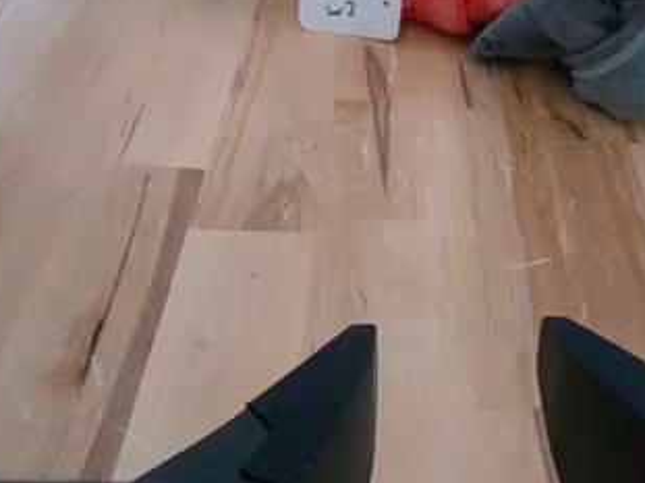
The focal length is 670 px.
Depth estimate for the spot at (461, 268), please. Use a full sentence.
The camera sees the spot at (461, 268) at a depth of 23.2 cm.

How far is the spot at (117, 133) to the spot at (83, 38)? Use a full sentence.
The vector from the spot at (117, 133) to the spot at (83, 38) has a length of 7.7 cm.

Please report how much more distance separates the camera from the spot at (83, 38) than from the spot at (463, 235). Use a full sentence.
Taking the spot at (463, 235) as the reference, the spot at (83, 38) is farther away by 9.1 cm.

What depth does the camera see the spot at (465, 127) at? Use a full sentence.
The spot at (465, 127) sits 28.3 cm from the camera.

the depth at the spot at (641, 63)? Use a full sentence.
The range from the camera to the spot at (641, 63) is 26.0 cm.

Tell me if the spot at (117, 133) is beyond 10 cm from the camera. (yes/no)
Yes

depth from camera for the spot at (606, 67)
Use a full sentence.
In camera coordinates, the spot at (606, 67) has a depth of 26.9 cm.

